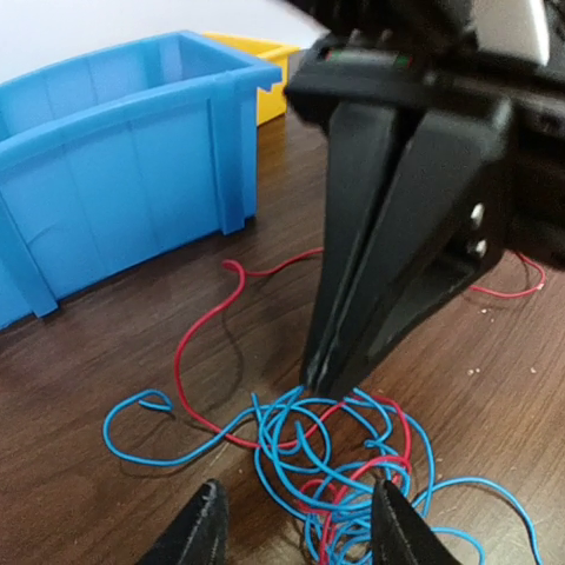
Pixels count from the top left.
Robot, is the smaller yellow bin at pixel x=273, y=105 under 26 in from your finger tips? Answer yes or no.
yes

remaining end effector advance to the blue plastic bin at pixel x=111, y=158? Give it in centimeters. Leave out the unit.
13.3

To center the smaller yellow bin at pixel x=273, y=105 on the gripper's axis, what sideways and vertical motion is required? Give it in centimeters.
left 2.7, then up 11.0

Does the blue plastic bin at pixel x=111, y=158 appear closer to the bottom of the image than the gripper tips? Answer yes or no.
no

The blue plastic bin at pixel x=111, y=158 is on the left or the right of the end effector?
left

